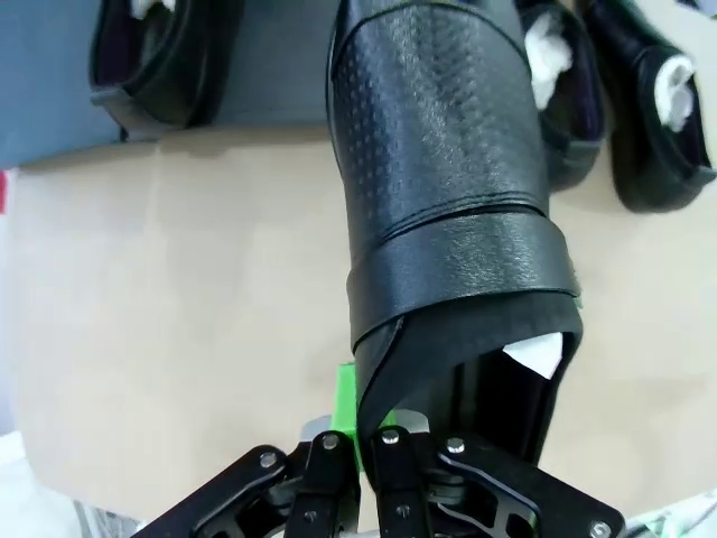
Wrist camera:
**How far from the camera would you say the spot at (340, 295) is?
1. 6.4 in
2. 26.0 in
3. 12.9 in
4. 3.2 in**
3

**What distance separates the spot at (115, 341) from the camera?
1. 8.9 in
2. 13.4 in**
2

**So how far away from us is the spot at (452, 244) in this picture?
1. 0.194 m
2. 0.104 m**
2

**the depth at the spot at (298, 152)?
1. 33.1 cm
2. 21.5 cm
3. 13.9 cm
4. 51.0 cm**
1

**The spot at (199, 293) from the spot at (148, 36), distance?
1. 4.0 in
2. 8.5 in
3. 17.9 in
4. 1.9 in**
2

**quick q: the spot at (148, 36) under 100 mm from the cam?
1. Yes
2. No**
2

